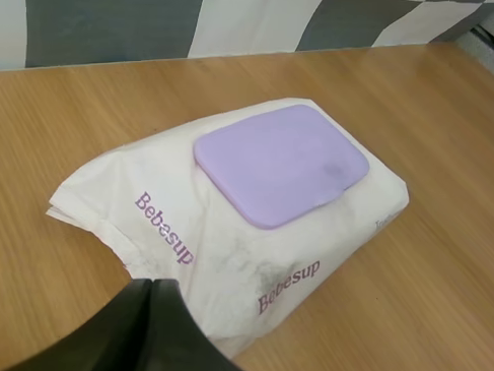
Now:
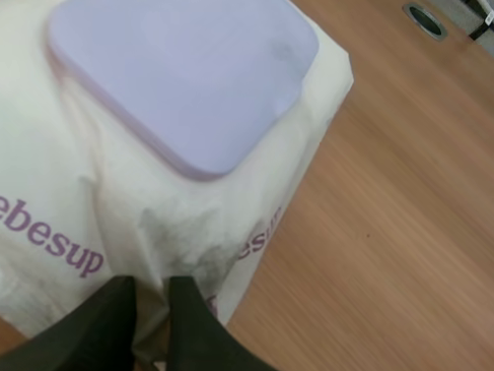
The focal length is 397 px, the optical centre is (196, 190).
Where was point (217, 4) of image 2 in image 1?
[305, 149]
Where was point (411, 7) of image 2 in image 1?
out of view
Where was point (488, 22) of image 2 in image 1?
out of view
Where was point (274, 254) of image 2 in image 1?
[328, 324]
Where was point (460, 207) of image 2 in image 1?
out of view
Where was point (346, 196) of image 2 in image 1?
[404, 295]
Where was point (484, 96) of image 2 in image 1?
out of view
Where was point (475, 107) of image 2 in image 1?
out of view
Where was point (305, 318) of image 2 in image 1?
out of view
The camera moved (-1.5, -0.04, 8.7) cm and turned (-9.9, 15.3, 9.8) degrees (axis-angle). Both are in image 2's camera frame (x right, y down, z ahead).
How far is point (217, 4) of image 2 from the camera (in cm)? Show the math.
In image 1: (305, 149)
Lens distortion: small
Corrected for the turn = (305, 149) rotated by (9.9, -15.3, -9.8) degrees = (184, 71)
Parallax in y = 71 - 4 = 67 px
Pixels from centre = 71 - 190 = -119 px
Depth = (focal length · move down - pixels from centre · move ahead) / parallax = (397 · (-0.04) - (-119) · 8.7) / 67 = (-15.88 - (-1035.3)) / 67 = 1019.42 / 67 = 15.2 cm
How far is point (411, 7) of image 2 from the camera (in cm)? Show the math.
In image 1: out of view, so can't triangulate
Estimated depth ≈ 51.4 cm
